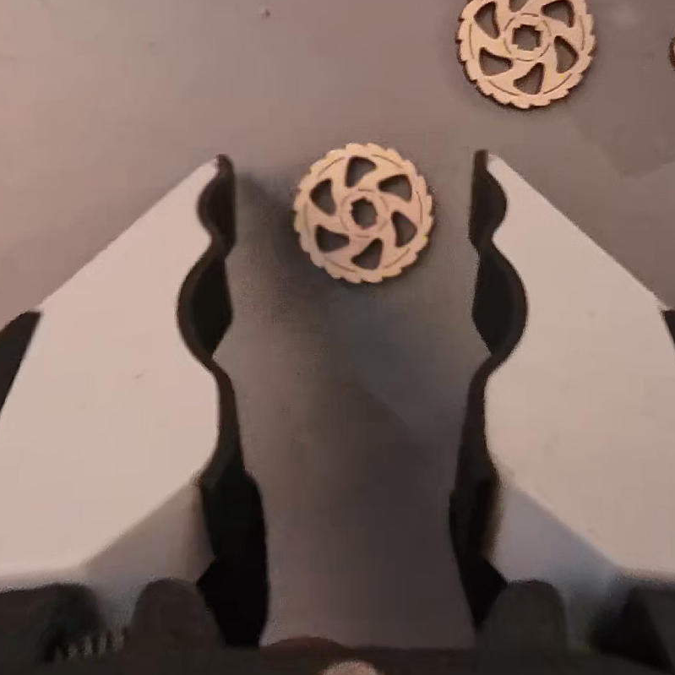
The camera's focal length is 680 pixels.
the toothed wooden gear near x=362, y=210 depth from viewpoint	15.9 centimeters
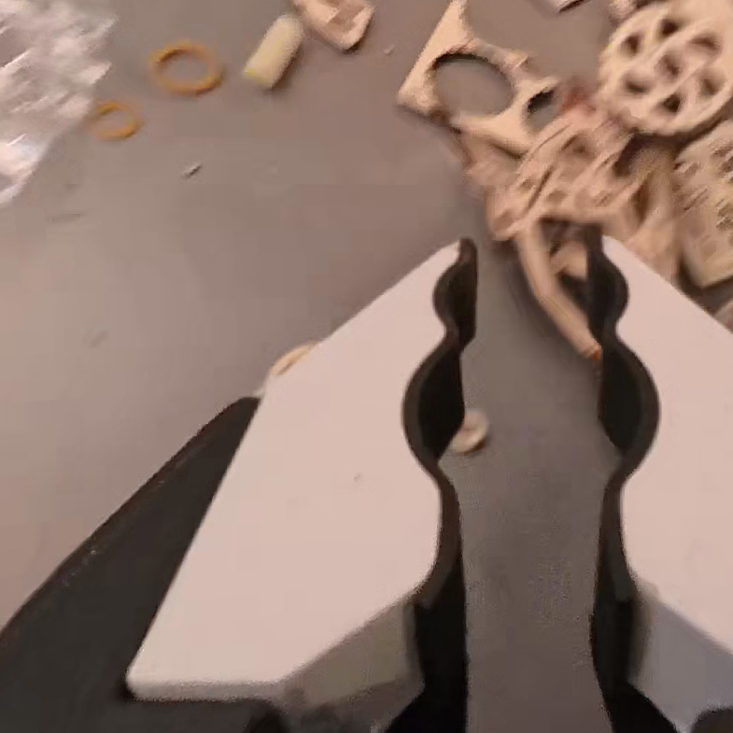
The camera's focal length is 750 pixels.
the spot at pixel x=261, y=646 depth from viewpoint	7.1 centimeters
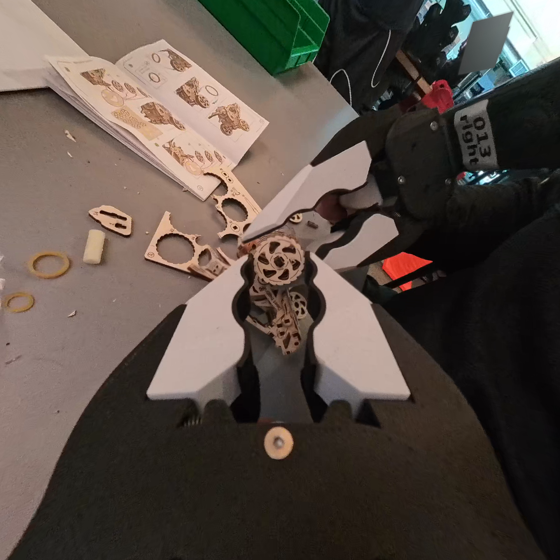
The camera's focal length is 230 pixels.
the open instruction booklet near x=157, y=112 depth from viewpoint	25.5 centimeters
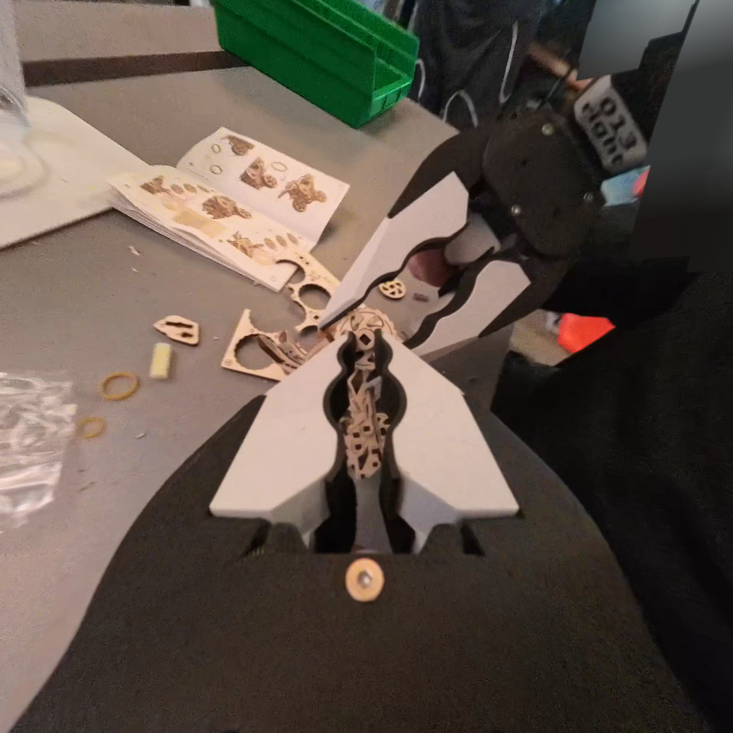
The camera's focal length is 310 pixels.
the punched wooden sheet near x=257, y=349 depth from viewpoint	25.0 centimeters
